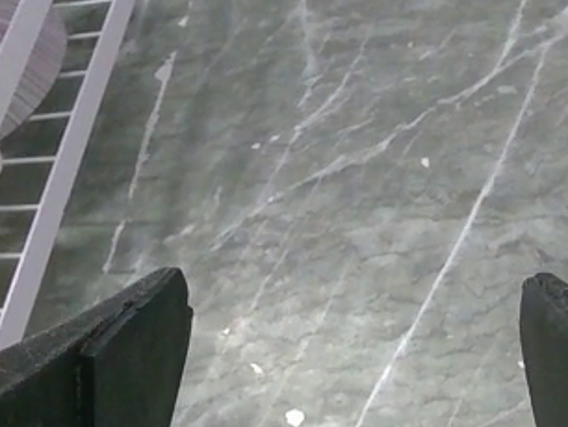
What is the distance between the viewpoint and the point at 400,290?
12.55 inches

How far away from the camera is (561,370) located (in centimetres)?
11.1

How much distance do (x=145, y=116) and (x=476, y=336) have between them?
23.3cm

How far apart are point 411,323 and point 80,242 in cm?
18.9

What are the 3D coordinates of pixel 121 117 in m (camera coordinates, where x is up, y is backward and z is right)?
(0.056, -0.437, -0.093)

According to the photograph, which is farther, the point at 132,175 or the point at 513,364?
the point at 132,175

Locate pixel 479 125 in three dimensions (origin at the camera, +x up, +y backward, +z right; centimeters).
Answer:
(4.3, -34.3, 9.4)

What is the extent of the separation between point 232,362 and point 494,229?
13.1 centimetres

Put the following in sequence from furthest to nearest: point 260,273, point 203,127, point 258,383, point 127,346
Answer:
point 203,127 → point 260,273 → point 258,383 → point 127,346

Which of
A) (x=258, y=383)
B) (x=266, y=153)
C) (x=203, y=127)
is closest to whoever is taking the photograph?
(x=258, y=383)

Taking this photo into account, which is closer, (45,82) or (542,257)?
(542,257)

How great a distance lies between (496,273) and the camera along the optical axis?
30.5 cm

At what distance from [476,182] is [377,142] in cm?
5.6

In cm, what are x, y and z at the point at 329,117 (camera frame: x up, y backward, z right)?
(5.0, -37.9, 2.4)

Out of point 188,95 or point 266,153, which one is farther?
point 188,95

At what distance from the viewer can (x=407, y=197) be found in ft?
1.113

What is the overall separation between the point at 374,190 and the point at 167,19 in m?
0.196

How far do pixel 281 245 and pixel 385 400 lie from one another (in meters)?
0.092

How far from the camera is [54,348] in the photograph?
0.344 feet

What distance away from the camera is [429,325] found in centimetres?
30.6

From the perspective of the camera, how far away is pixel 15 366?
0.099 m

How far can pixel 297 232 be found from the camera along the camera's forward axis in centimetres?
35.3

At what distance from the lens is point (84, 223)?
0.408 meters
